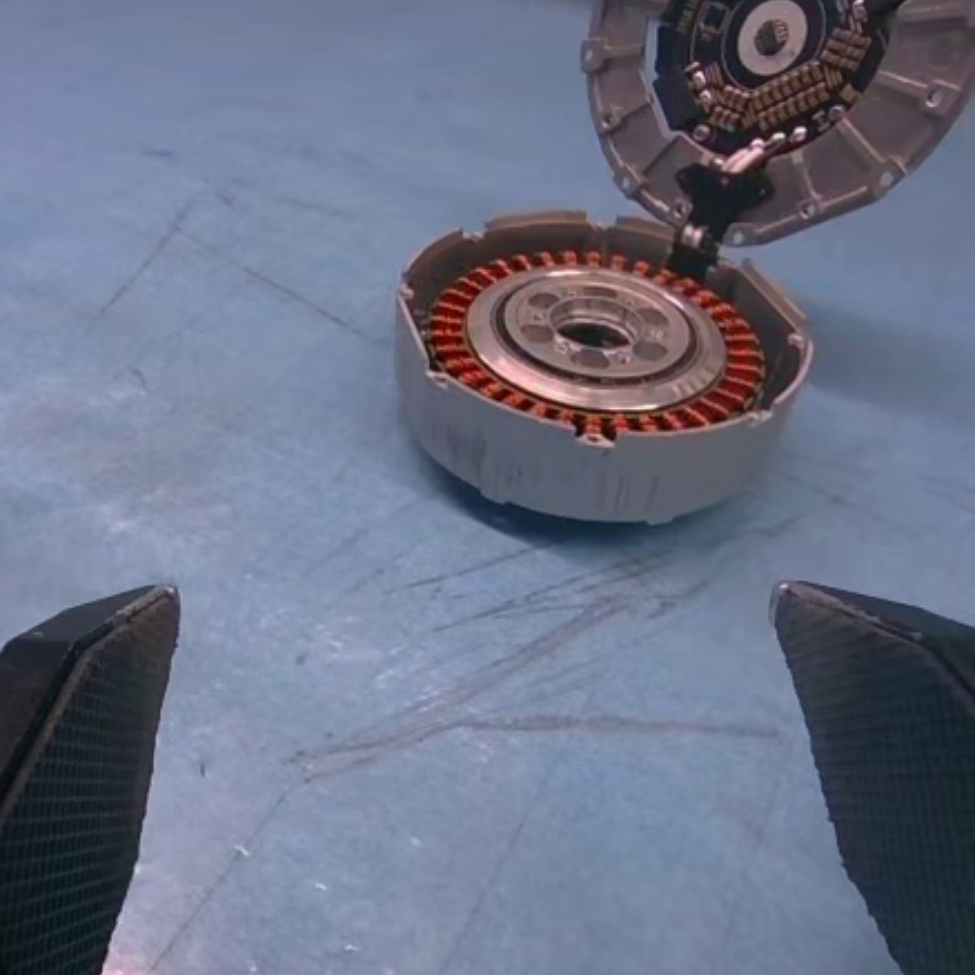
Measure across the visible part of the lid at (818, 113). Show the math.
Actual span ~ 8.7 cm
Endpoints: (593, 113), (958, 113)
Apparent span = 958 - 593 = 365 px
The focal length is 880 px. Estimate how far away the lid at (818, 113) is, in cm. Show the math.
Depth = focal length * actual span / apparent span = 880 * 8.7 / 365 = 21.0 cm
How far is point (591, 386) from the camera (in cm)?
18.9
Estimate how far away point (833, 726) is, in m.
0.09
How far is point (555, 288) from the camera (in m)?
0.22
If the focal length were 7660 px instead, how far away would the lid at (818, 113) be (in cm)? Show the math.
Depth = focal length * actual span / apparent span = 7660 * 8.7 / 365 = 182.6 cm
